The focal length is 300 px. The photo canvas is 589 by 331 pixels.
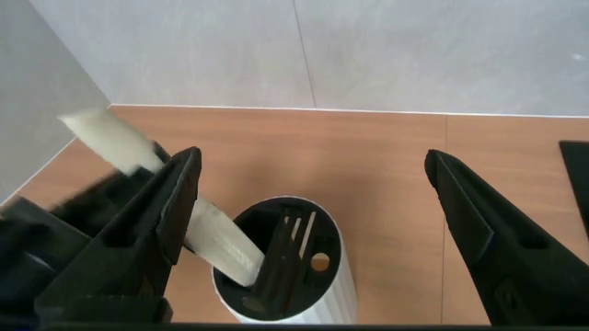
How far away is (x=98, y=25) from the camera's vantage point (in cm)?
82.4

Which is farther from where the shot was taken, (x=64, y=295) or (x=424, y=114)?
(x=424, y=114)

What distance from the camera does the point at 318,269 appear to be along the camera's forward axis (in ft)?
1.038

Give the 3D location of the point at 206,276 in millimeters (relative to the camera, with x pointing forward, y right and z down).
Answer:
(558, -162, 209)

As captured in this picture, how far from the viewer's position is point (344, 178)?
0.652 metres

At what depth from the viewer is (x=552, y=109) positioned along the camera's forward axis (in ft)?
2.038

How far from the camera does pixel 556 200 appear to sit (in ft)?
1.689

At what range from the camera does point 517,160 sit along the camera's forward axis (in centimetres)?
59.1

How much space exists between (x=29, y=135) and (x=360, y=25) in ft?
3.190

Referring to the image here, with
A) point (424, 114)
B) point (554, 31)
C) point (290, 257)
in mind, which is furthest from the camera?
point (424, 114)

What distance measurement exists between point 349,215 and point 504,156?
1.119 feet

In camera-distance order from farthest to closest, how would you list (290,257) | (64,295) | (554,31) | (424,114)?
(424,114) > (554,31) > (290,257) > (64,295)

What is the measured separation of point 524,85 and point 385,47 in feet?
0.947

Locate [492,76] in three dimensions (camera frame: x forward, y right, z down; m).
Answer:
(0.605, 0.407, -0.180)

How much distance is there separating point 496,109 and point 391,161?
0.854 feet

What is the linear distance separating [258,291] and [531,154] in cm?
60.6

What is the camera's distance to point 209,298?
0.526 meters

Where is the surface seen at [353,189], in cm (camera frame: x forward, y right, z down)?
(62.6, 12.7, 5.2)

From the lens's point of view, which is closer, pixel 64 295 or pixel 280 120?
pixel 64 295

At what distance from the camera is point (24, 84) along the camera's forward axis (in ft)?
2.798

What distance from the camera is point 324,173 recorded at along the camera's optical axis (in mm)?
680

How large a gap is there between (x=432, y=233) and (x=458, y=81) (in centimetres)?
33.6

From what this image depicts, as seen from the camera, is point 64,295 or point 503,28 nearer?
point 64,295
